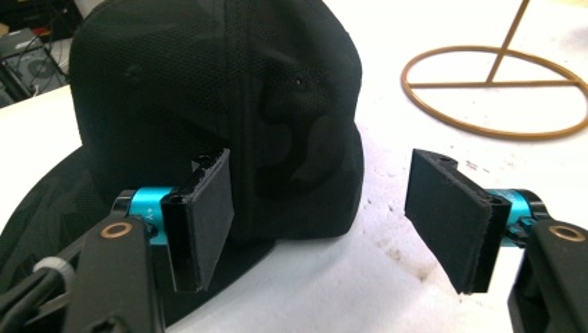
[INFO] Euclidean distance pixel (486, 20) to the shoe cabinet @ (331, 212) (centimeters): Not in frame.
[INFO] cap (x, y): (214, 104)
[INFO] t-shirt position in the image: T-shirt not visible.
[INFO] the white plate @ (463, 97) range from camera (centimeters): No white plate in this image.
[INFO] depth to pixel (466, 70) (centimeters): 32
